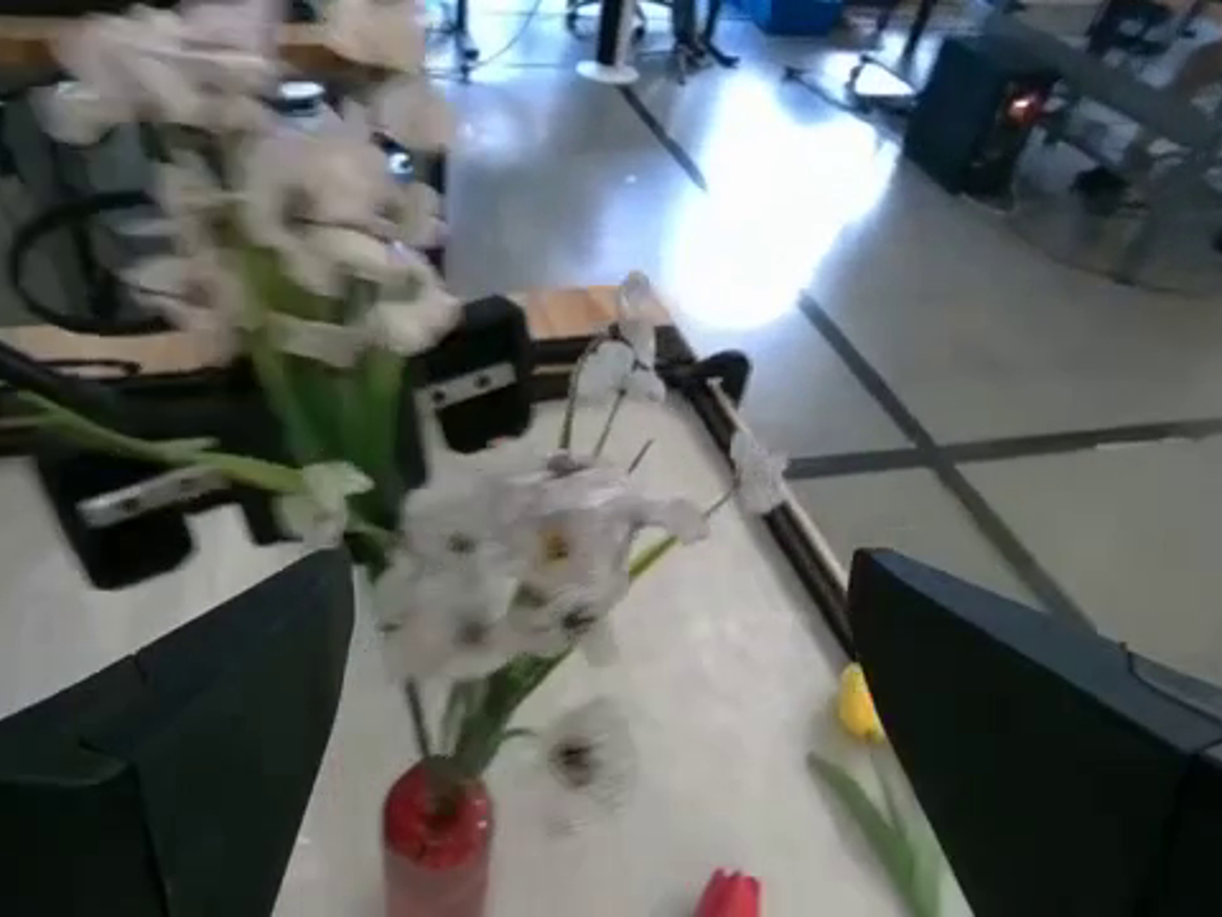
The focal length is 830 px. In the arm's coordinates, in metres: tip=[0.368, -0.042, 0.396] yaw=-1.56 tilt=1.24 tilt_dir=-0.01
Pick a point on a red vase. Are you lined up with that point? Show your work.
Red vase: at (436, 829)
Spot straight below the gripper: below the picture
Offset right in the picture ≈ -0.036 m
Offset up in the picture ≈ 0.098 m
Picture right, in the arm's axes = (cos(yaw), sin(yaw)) = (cos(-1.56), sin(-1.56)) = (0.011, -1.000)
Picture up, in the arm's axes = (-sin(yaw), cos(yaw)) = (1.000, 0.011)
Move = offset right × picture right + offset up × picture up = -0.036 × (0.011, -1.000) + 0.098 × (1.000, 0.011) = (0.098, 0.037) m
New position = tip + move = (0.368, -0.042) + (0.098, 0.037) = (0.466, -0.005) m
Distance to move = √(0.098² + 0.037²) = 0.105 m
Lined up (within 0.02 m)? 0.105 ≥ 0.02, so no
